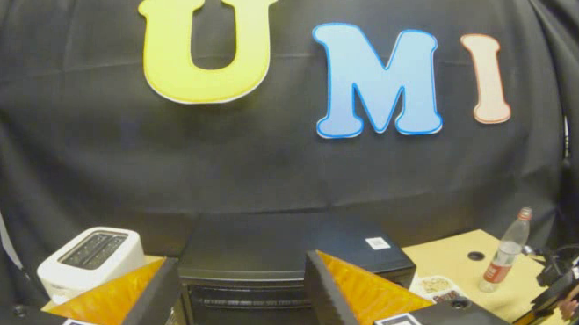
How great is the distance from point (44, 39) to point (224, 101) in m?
0.572

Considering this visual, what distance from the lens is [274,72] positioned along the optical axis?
625 mm

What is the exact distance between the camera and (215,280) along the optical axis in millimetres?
334

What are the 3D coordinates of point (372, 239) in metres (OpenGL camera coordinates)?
(0.147, -0.150, -0.455)

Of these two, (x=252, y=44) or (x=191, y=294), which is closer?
(x=191, y=294)

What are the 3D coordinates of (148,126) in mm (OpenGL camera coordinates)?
(-328, 93, -589)

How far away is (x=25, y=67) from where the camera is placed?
474 mm

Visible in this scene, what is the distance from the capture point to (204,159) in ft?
2.062

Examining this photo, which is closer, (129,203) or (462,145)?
(129,203)

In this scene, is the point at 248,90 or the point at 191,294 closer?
the point at 191,294

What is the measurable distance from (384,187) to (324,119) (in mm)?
258

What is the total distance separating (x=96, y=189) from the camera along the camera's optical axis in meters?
0.593

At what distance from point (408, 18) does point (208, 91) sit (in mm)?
618

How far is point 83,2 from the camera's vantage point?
48.5cm

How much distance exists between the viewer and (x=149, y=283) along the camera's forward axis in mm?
107

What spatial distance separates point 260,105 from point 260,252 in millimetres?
377

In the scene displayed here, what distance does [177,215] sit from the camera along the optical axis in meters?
0.643
